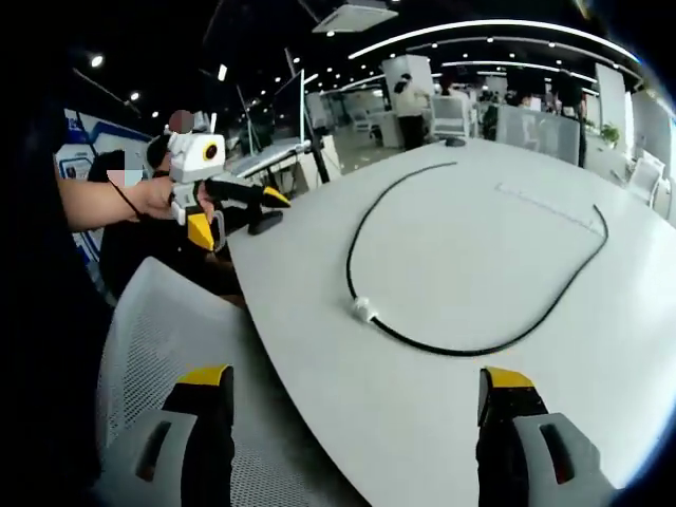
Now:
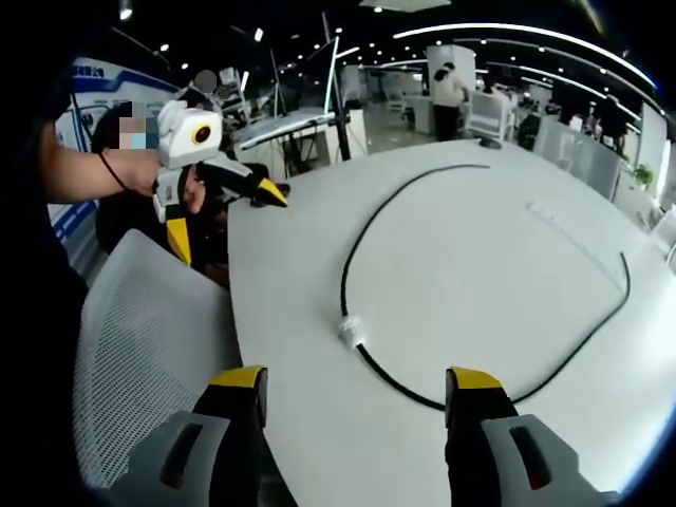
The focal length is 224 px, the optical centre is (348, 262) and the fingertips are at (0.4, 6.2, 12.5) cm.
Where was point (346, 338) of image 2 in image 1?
[360, 315]
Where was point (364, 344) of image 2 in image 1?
[377, 316]
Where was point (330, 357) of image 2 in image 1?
[347, 333]
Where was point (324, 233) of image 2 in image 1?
[322, 242]
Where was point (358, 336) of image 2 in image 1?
[370, 311]
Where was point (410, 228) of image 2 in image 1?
[397, 226]
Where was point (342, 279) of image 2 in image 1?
[346, 271]
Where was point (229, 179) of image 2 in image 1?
[236, 191]
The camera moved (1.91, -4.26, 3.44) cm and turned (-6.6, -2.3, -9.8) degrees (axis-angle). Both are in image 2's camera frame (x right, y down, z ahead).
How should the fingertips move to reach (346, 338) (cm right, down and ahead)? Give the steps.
In image 1: (360, 315)
Lens distortion: small
Without the rotation = (360, 315) rotated by (6.6, 2.3, 9.8) degrees = (362, 291)
Parallax in y = 291 - 338 = -47 px
Pixels from centre = 291 - 262 = 29 px
Depth = (focal length × move down - pixels from centre × move ahead) / parallax = (224 × (-4.26) - 29 × 3.44) / (-47) = (-954.24 - 99.76) / (-47) = -1054 / (-47) = 22.4 cm
Right of the camera ≈ -0.2 cm
Down from the camera ≈ 7.9 cm
From the fingertips = (right, down, depth) - fingertips = (-0.2, 7.9, 22.4) - (0.4, 6.2, 12.5) = (-0.6, 1.7, 9.9) cm
If I closed now, would that point be between the fingertips? no
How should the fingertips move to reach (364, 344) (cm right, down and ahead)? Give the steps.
In image 1: (377, 316)
Lens distortion: small
Without the rotation = (377, 316) rotated by (6.6, 2.3, 9.8) degrees = (378, 294)
Parallax in y = 294 - 344 = -50 px
Pixels from centre = 294 - 262 = 32 px
Depth = (focal length × move down - pixels from centre × move ahead) / parallax = (224 × (-4.26) - 32 × 3.44) / (-50) = (-954.24 - 110.08) / (-50) = -1064.32 / (-50) = 21.3 cm
Right of the camera ≈ 1.6 cm
Down from the camera ≈ 8.2 cm
From the fingertips = (right, down, depth) - fingertips = (1.6, 8.2, 21.3) - (0.4, 6.2, 12.5) = (1.2, 2.0, 8.8) cm
If I closed now, would that point be between the fingertips? no
